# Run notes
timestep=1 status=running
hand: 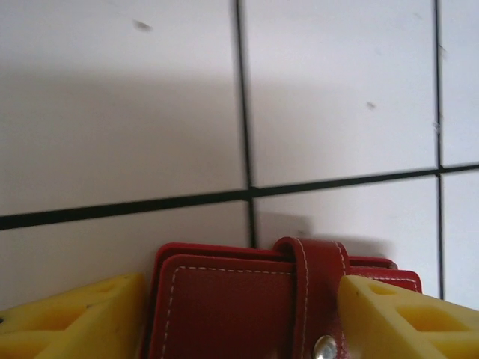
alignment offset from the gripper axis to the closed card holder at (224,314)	left 0.005 m; down 0.001 m
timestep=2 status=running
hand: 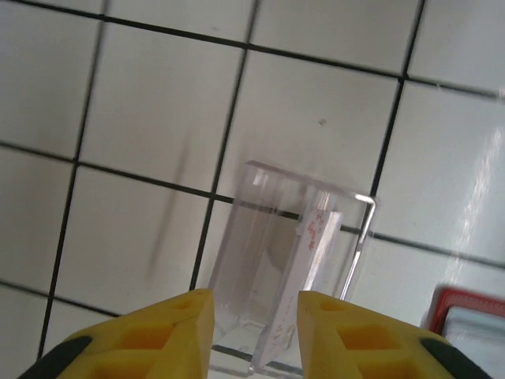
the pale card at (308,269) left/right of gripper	right
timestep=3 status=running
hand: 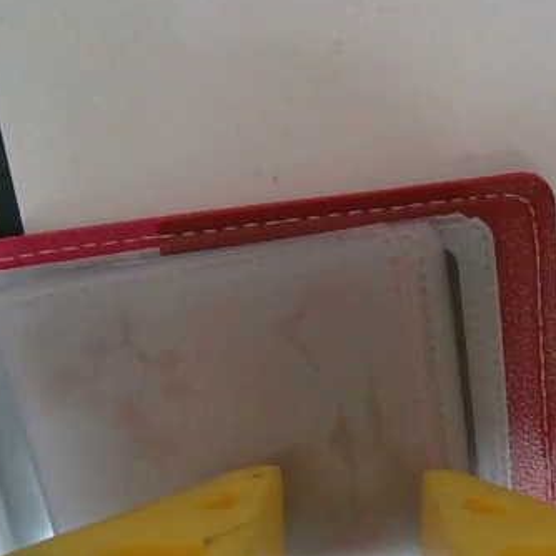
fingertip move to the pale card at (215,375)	left 0.019 m; up 0.018 m; forward 0.005 m
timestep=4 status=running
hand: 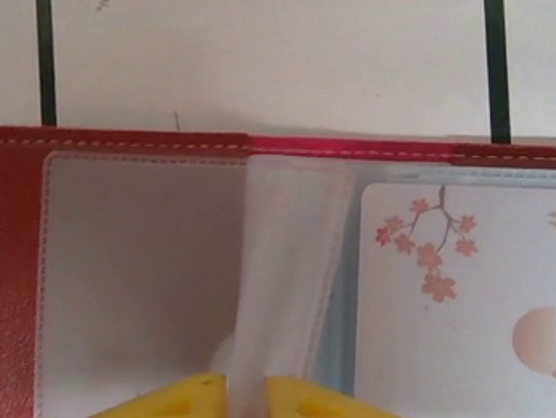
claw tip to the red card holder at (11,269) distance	0.073 m
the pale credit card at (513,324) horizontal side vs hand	right
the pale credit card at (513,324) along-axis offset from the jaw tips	0.030 m
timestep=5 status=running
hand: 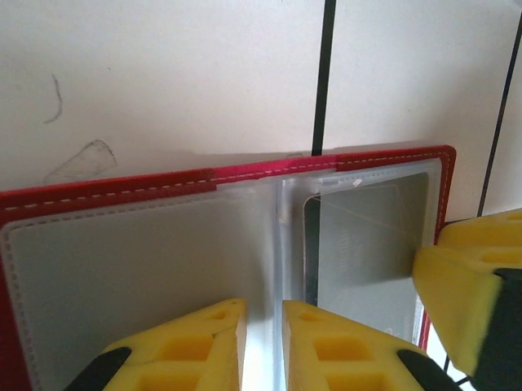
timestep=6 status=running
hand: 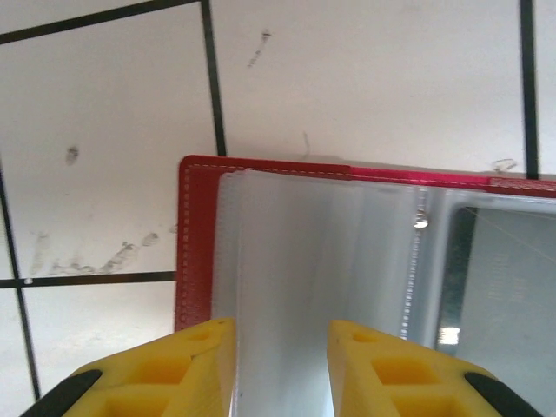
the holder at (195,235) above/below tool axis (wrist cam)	up 0.009 m
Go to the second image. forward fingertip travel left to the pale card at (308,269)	0.068 m
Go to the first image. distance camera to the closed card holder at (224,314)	0.086 m
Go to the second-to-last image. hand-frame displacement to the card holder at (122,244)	left 0.033 m; up 0.029 m; back 0.006 m
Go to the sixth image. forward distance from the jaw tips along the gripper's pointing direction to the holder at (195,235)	0.038 m
